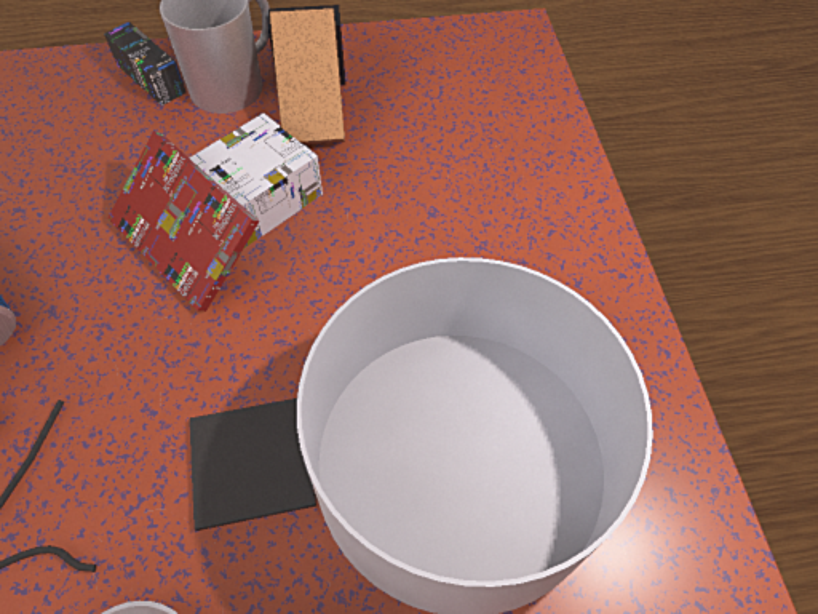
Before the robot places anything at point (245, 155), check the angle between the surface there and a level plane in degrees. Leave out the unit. 0
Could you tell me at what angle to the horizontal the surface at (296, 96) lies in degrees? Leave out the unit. 40
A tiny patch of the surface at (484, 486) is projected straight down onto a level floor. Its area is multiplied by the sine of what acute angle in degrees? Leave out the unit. 90
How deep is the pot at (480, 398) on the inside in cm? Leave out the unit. 10.6
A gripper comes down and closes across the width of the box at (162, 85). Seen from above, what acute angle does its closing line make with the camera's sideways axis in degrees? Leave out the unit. 45
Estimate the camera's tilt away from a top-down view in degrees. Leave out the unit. 33
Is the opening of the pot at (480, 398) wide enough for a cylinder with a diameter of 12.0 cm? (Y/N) Y
